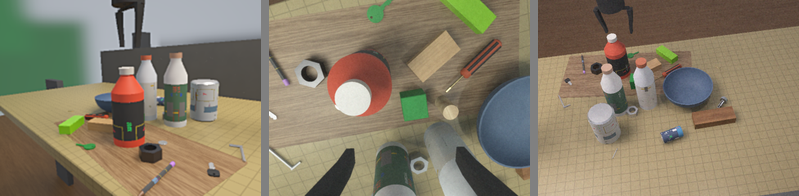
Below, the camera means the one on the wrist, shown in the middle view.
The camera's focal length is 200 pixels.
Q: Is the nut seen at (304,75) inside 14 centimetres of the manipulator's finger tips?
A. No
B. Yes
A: A
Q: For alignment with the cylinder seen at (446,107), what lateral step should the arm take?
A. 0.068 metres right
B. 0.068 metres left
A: A
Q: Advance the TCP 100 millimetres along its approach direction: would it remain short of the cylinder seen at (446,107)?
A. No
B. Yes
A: B
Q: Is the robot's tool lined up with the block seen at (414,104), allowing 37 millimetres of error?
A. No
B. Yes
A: B
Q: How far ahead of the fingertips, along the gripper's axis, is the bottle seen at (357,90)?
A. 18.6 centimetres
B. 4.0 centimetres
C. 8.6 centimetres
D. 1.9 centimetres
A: B
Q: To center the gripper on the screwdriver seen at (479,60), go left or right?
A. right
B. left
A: A
